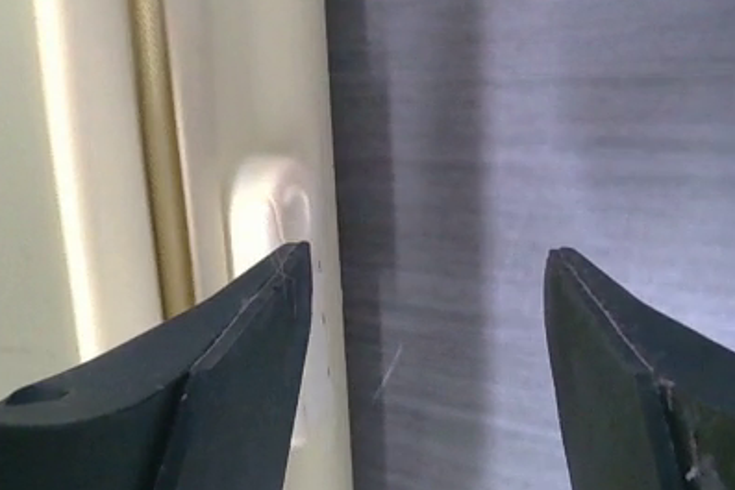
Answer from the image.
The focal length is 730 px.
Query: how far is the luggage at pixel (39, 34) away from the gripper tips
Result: 8.9 cm away.
